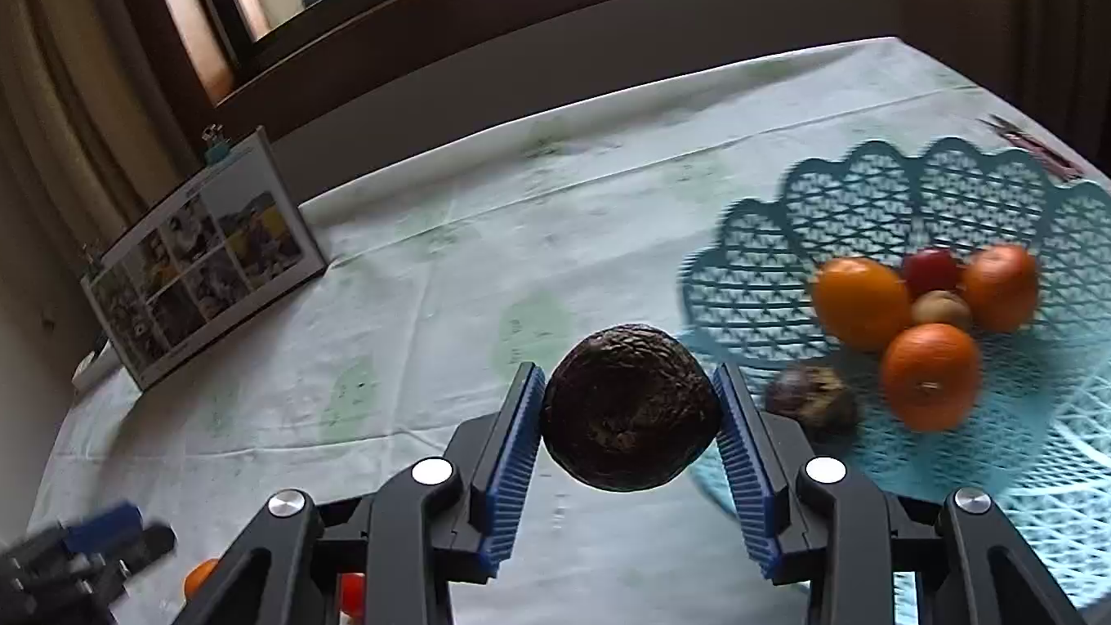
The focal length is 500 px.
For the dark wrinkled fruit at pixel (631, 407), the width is 4.0 cm.
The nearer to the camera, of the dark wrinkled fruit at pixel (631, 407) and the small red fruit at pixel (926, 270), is the dark wrinkled fruit.
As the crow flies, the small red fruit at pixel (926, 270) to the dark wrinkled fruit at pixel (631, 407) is 15.9 cm.
